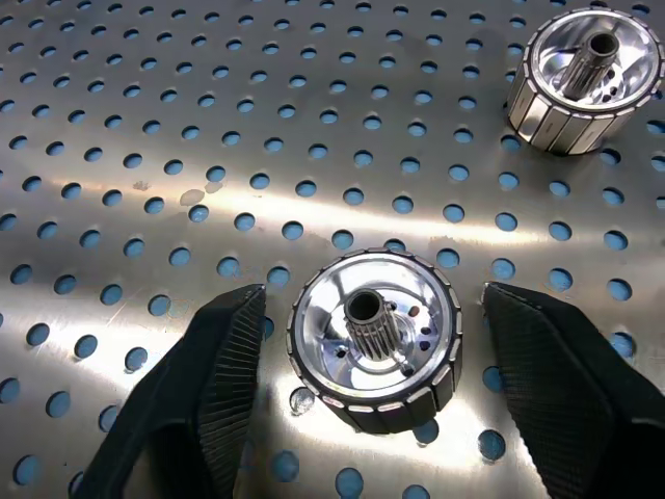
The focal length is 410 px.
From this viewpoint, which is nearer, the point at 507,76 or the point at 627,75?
the point at 627,75

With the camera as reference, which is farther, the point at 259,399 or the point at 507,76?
the point at 507,76

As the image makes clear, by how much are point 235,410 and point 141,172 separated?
0.296 feet

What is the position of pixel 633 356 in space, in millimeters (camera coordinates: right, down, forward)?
(77, 27, 102)

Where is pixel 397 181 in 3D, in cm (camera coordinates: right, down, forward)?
(2.3, -2.1, 12.9)

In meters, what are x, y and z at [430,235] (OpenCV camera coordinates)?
(0.031, -0.003, 0.120)

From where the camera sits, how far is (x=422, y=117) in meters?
0.140

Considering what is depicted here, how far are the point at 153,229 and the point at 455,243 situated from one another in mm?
91

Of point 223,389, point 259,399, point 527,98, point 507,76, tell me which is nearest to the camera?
point 223,389

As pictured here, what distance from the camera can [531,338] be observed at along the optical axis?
0.270 feet

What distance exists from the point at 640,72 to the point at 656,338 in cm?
7.3

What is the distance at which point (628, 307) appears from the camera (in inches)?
4.24

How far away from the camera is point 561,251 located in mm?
116

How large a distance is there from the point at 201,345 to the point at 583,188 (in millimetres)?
119

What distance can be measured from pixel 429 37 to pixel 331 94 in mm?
50

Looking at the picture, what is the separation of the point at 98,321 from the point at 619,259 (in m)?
0.147

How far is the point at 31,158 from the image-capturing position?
0.465 ft

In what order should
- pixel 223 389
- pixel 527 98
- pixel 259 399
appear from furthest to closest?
pixel 527 98, pixel 259 399, pixel 223 389

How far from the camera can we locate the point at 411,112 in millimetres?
142

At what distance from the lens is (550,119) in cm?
12.0

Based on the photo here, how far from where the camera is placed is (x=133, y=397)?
0.068 meters

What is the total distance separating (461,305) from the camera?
0.110 metres
